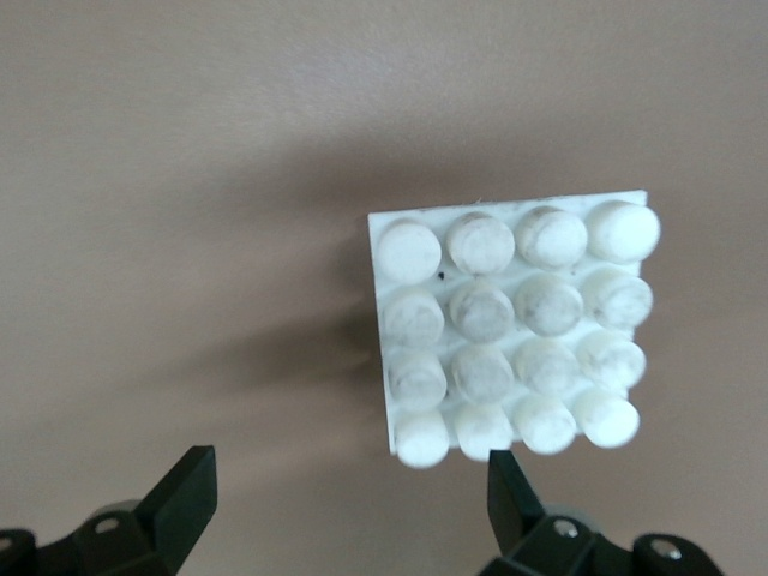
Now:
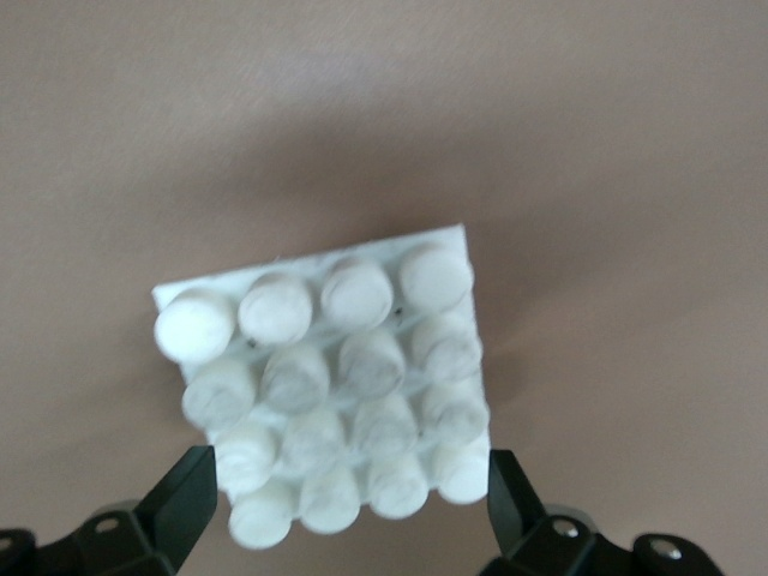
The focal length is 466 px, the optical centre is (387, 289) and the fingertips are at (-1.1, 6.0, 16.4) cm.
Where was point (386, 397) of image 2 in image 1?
[560, 335]
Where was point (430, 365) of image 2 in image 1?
[607, 309]
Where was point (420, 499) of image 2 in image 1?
[568, 438]
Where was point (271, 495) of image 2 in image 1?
[438, 417]
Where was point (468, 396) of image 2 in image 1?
[632, 344]
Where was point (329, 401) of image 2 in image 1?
[511, 333]
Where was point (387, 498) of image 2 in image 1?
[541, 433]
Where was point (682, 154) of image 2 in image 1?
out of view
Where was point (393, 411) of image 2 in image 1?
[563, 349]
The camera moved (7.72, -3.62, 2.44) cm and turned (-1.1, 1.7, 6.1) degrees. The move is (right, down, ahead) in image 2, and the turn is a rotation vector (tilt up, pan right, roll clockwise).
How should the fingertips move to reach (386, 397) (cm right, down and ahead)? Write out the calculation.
Match in image 1: (560, 335)
Lens distortion: small
With the camera's turn undone = (560, 335) rotated by (1.1, -1.7, -6.1) degrees = (548, 308)
Disparity in x = 548 - 386 = 162 px
Pixels from centre = 548 - 387 = 161 px
Depth = (focal length * move right - pixels from centre * move ahead) / disparity = (466 * 7.72 - 161 * 2.44) / 162 = (3597.52 - 392.84) / 162 = 3204.68 / 162 = 19.8 cm
Right of the camera = (x - centre x) * depth / focal length = (386 - 387) * 19.8 / 466 = 0.0 cm
Down from the camera = (y - centre y) * depth / focal length = (397 - 289) * 19.8 / 466 = 4.6 cm
From the fingertips = (right, down, depth) - fingertips = (0.0, 4.6, 19.8) - (-1.1, 6.0, 16.4) = (1.1, -1.4, 3.4) cm
Would the fingertips close on that exact spot? no
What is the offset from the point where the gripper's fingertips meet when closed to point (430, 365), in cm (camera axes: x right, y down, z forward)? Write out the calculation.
Match in image 1: (607, 309)
Lens distortion: small
With the camera's turn undone = (607, 309) rotated by (1.1, -1.7, -6.1) degrees = (591, 277)
Disparity in x = 591 - 430 = 161 px
Pixels from centre = 591 - 387 = 204 px
Depth = (focal length * move right - pixels from centre * move ahead) / disparity = (466 * 7.72 - 204 * 2.44) / 161 = (3597.52 - 497.76) / 161 = 3099.76 / 161 = 19.3 cm
Right of the camera = (x - centre x) * depth / focal length = (430 - 387) * 19.3 / 466 = 1.8 cm
Down from the camera = (y - centre y) * depth / focal length = (365 - 289) * 19.3 / 466 = 3.1 cm
From the fingertips = (right, down, depth) - fingertips = (1.8, 3.1, 19.3) - (-1.1, 6.0, 16.4) = (2.9, -2.9, 2.9) cm
Would the fingertips close on that exact spot? no
